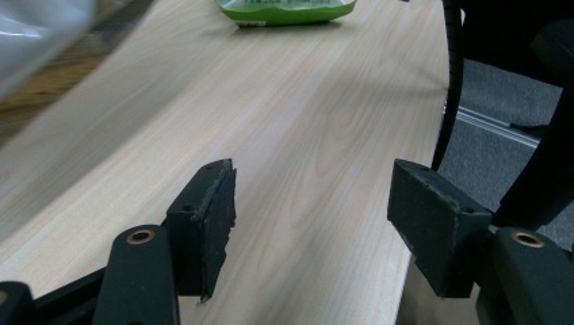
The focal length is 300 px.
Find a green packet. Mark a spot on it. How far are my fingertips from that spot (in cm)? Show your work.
Where the fingertips would meet: pixel (312, 182), depth ≈ 11.4 cm
Green packet: pixel (290, 15), depth ≈ 29.9 cm
Forward = object depth - fingertip depth = 29.9 - 11.4 = 18.5 cm
Right of the fingertips ≈ -0.6 cm
Down from the fingertips ≈ -15.8 cm
Total distance = sqrt(forward^2 + right^2 + down^2) = sqrt(18.5^2 + (-0.6)^2 + (-15.8)^2) = 24.3 cm
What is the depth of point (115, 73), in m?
0.243
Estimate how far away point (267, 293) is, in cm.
15.1
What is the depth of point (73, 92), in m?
0.226
